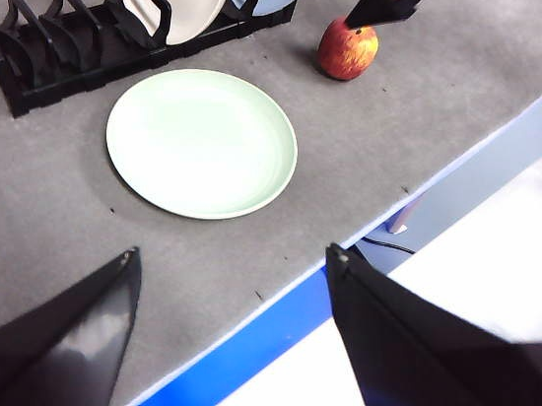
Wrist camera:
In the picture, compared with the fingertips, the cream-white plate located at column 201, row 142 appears higher.
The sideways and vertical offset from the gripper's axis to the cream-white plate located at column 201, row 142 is 3.6 centimeters left and 7.1 centimeters down.
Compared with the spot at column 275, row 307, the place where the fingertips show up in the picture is higher.
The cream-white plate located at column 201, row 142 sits 49.0 centimeters from the camera.
